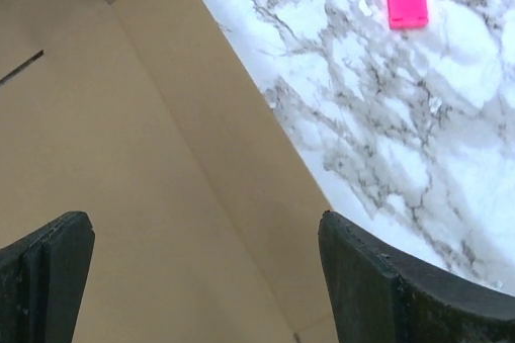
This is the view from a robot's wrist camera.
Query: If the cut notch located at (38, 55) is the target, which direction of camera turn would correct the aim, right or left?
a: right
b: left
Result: b: left
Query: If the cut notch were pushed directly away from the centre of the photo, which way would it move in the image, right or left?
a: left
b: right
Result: a: left
